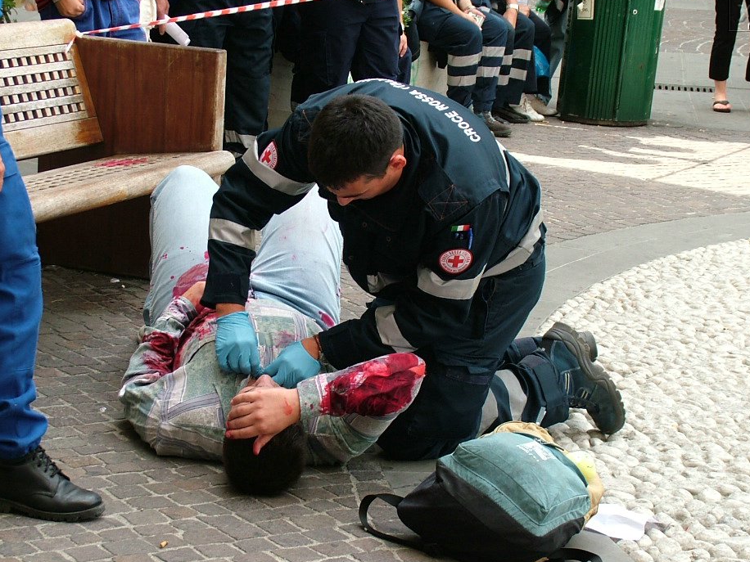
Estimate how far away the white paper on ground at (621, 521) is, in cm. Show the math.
Endpoints: (585, 527), (658, 521)
Real span ~ 20.3 cm
Span in the image = sqrt((658 - 585)**2 + (527 - 521)**2) = 73 px
Focal length ~ 1160 px
Depth = focal length * real span / span in the image = 1160 * 20.3 / 73 = 322.6 cm
